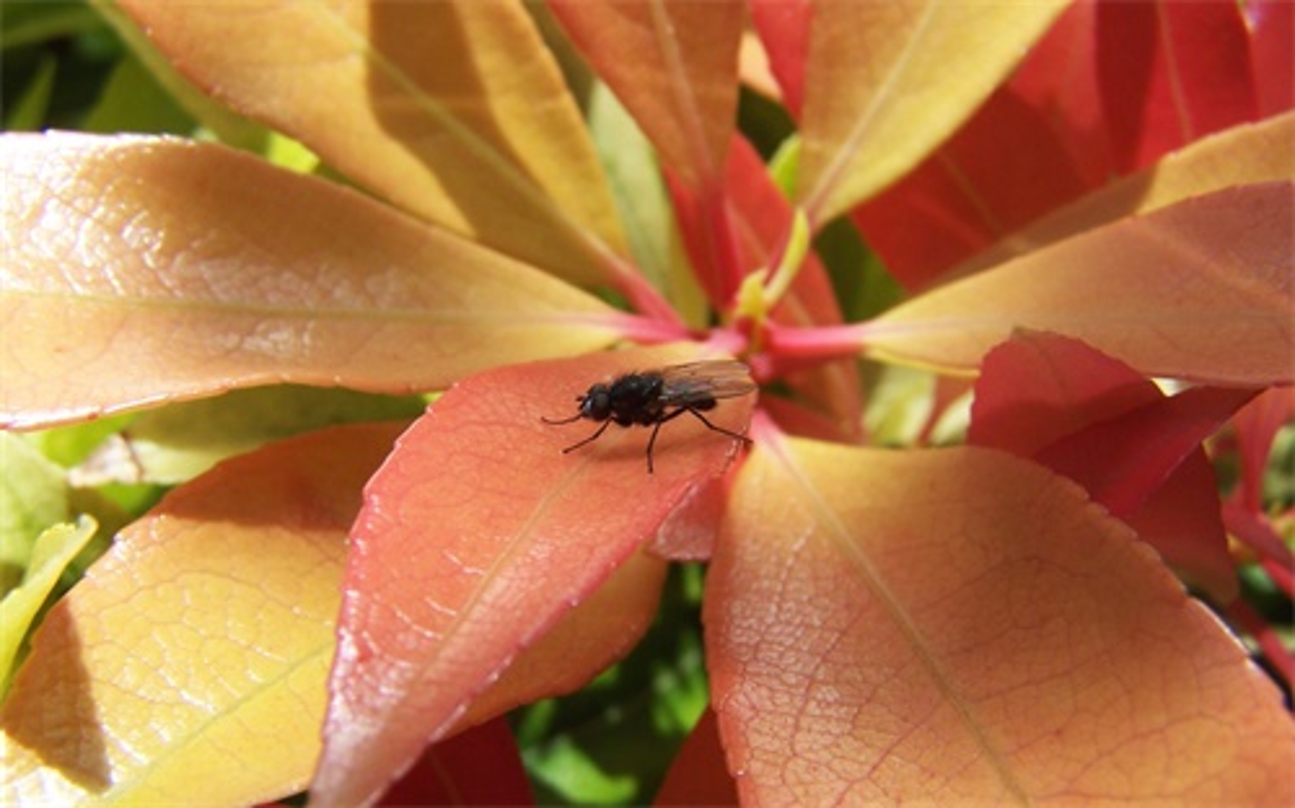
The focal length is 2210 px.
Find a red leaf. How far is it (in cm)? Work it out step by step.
Location: (765, 249)
Edges: (729, 151), (858, 436)
Apparent span = sqrt((858 - 729)**2 + (436 - 151)**2) = 313 px
True span ~ 1.9 cm
Distance from the camera = focal length * true span / apparent span = 2210 * 1.9 / 313 = 13.4 cm
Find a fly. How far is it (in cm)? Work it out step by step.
Location: (661, 400)
Edges: (542, 420), (752, 381)
Apparent span = sqrt((752 - 542)**2 + (420 - 381)**2) = 214 px
True span ~ 1.1 cm
Distance from the camera = focal length * true span / apparent span = 2210 * 1.1 / 214 = 11.4 cm
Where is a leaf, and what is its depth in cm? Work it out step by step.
Location: (229, 431)
Edges: (73, 470), (418, 397)
Apparent span = sqrt((418 - 73)**2 + (470 - 397)**2) = 353 px
True span ~ 2.0 cm
Distance from the camera = focal length * true span / apparent span = 2210 * 2.0 / 353 = 12.5 cm
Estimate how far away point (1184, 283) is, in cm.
11.2
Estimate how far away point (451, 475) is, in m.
0.100
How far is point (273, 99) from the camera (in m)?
0.117
